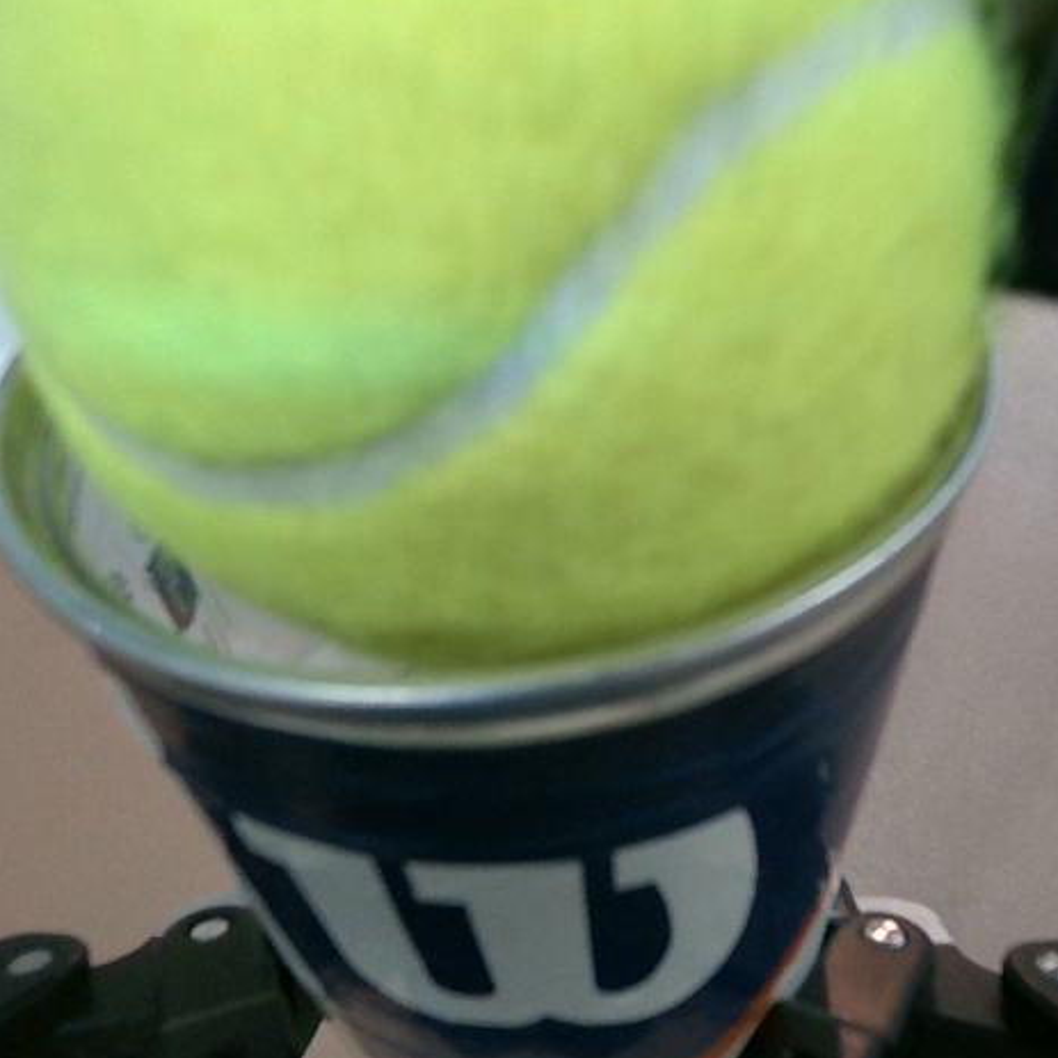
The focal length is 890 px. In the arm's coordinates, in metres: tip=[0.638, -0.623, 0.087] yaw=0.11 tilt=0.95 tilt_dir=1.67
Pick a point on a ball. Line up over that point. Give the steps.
Ball: at (506, 298)
Where the gripper would land: (585, 1041)
Error right in the picture ≈ 0.003 m
Error up in the picture ≈ -0.035 m, after correcting for the viewing angle (in raw pixels, the point is above the landing spot)
Picture right, in the arm's axes = (cos(yaw), sin(yaw)) = (cos(0.11), sin(0.11)) = (0.994, 0.110)
Picture up, in the arm's axes = (-sin(yaw), cos(yaw)) = (-0.110, 0.994)
Move = error right × picture right + error up × picture up = 0.003 × (0.994, 0.110) + (-0.035) × (-0.110, 0.994) = (0.007, -0.034) m
Target = tip + move = (0.638, -0.623) + (0.007, -0.034) = (0.645, -0.657) m
Distance to move = √(0.007² + (-0.034)²) = 0.035 m
Lined up before moving (within 0.02 m)? 0.035 ≥ 0.02, so no
